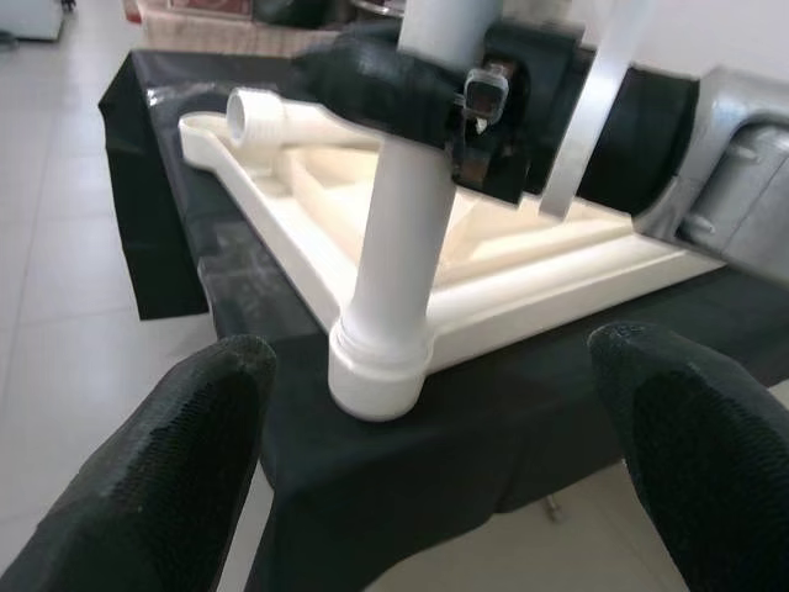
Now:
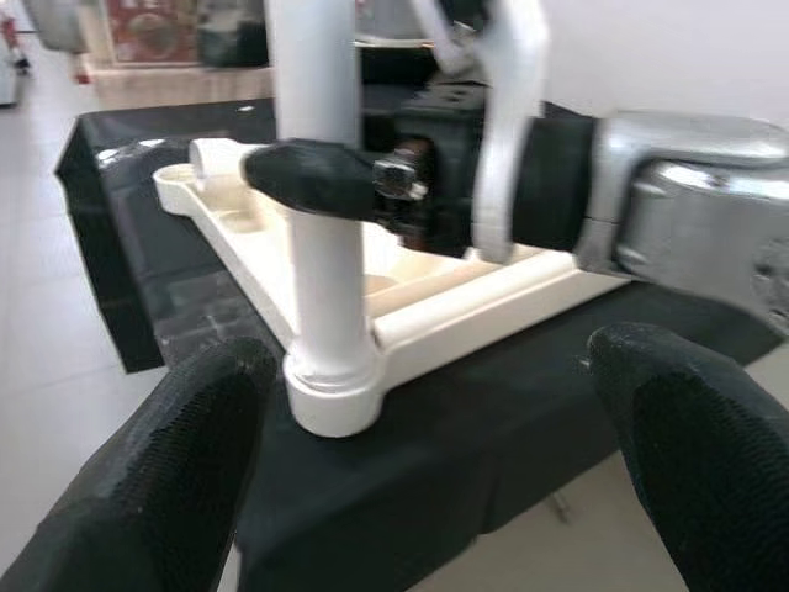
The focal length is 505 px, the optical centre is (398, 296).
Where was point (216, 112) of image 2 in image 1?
[264, 67]
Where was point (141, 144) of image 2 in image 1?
[192, 86]
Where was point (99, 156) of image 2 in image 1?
[149, 92]
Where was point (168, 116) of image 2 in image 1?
[218, 64]
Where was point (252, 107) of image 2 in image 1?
hidden
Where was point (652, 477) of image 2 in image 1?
on the gripper
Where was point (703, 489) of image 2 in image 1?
on the gripper
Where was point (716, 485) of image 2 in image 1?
on the gripper
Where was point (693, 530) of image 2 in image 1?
on the gripper
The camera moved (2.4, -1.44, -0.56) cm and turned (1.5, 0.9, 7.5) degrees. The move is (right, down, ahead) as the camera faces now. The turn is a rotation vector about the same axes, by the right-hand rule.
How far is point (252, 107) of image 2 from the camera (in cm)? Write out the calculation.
Match in image 1: hidden, so can't triangulate
Depth by eye ~ 74.7 cm
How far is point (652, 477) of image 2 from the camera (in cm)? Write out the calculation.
Match in image 1: it moves with the camera, so can't triangulate
Depth by eye ~ 8.0 cm
